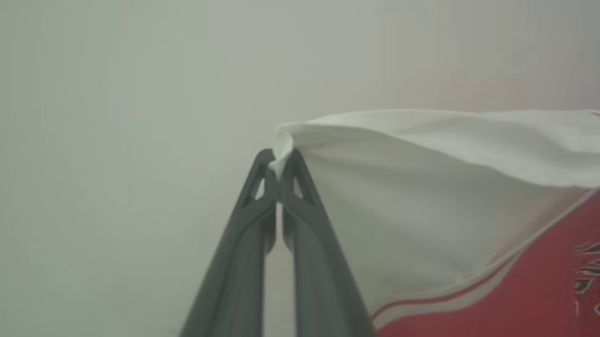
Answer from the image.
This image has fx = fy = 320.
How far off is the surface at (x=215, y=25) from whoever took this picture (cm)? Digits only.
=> 26.7
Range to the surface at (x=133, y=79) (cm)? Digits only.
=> 26.7
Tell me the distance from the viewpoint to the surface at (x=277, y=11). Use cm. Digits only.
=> 27.2
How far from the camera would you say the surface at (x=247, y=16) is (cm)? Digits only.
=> 26.9
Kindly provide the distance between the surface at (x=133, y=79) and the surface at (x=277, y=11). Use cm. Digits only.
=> 14.3
